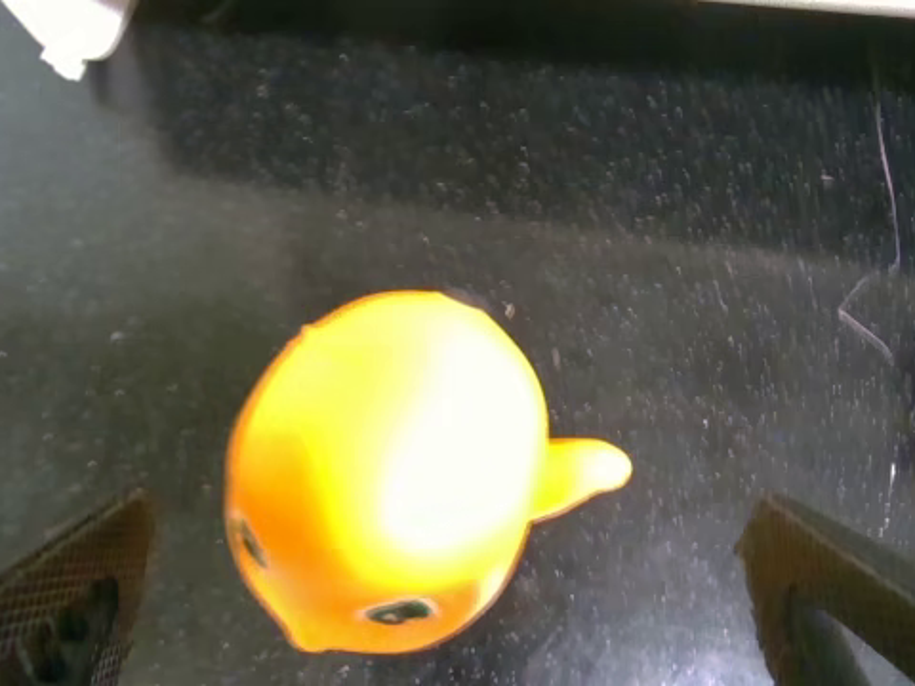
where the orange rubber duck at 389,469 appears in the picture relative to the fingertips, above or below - above
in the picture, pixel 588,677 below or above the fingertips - below
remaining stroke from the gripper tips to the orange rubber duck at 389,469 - 0.3 in
